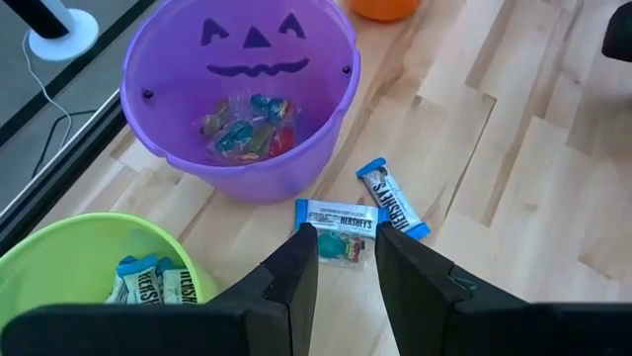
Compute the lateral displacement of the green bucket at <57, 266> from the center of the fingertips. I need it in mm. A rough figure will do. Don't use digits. Two hundred two millimetres to the left
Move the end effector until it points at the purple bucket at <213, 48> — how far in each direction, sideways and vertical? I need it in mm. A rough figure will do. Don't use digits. One hundred thirteen millimetres to the left; seventy millimetres up
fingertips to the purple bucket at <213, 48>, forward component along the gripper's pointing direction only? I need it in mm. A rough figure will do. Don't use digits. Two hundred thirty-seven millimetres
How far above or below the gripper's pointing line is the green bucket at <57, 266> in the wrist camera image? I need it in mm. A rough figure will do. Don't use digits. Eighty-three millimetres down
